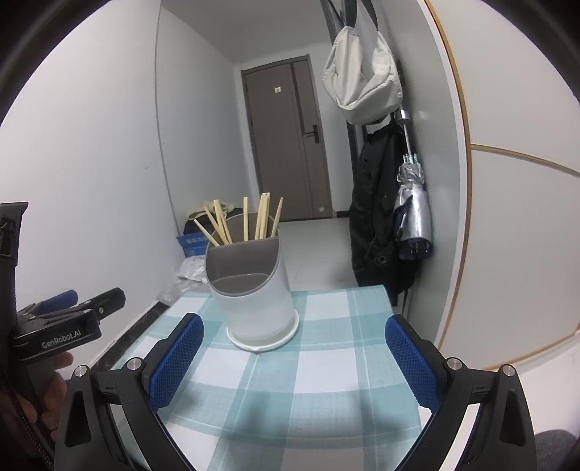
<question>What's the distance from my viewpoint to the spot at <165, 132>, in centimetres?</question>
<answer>117.6cm.</answer>
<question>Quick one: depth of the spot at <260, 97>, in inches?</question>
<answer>86.2in.</answer>
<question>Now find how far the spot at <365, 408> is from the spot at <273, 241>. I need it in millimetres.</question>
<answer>239mm.</answer>
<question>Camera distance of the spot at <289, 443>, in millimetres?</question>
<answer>161mm.</answer>
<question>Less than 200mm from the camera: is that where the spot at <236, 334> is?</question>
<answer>No.</answer>
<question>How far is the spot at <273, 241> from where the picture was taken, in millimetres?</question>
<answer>302mm.</answer>
